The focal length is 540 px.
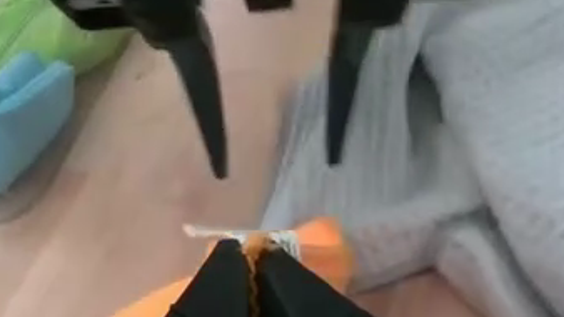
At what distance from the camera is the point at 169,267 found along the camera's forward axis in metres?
0.258

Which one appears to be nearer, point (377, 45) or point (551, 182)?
point (551, 182)

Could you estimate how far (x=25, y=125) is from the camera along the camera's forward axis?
1.046ft

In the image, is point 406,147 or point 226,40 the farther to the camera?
point 226,40

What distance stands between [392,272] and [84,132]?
239 mm

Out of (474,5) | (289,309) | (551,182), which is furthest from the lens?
(474,5)

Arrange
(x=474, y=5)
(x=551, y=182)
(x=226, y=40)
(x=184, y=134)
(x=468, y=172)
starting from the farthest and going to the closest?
(x=226, y=40)
(x=184, y=134)
(x=474, y=5)
(x=468, y=172)
(x=551, y=182)

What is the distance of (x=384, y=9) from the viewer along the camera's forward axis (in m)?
0.207

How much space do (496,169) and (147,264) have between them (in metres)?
0.161

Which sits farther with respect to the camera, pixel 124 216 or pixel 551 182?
pixel 124 216

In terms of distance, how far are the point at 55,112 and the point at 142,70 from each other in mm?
78

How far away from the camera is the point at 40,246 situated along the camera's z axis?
296mm

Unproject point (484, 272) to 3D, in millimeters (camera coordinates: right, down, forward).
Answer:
(72, 41, 205)

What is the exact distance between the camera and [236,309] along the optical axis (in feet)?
0.243

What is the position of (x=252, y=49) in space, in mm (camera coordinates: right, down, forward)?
(-21, -73, 367)

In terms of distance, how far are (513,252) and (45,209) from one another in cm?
25.5

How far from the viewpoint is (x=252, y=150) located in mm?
298

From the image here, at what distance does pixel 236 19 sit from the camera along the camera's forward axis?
1.321 feet

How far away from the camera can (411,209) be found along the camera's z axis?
0.228 m

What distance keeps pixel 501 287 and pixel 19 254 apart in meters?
0.249

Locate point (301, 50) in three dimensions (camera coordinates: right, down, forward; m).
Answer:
(0.011, -0.067, 0.347)

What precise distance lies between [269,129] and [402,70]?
0.255 feet

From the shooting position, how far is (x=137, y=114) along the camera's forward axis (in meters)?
0.358
